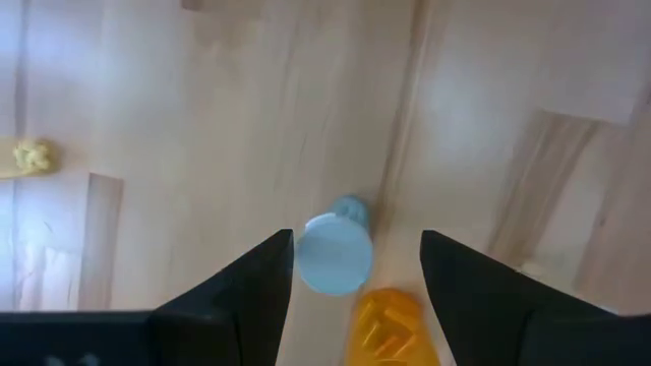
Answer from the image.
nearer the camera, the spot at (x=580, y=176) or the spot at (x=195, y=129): the spot at (x=580, y=176)
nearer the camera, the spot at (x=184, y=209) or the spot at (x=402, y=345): the spot at (x=402, y=345)
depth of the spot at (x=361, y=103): 6.3 inches
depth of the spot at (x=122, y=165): 7.2 inches
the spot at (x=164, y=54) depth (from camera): 6.7 inches
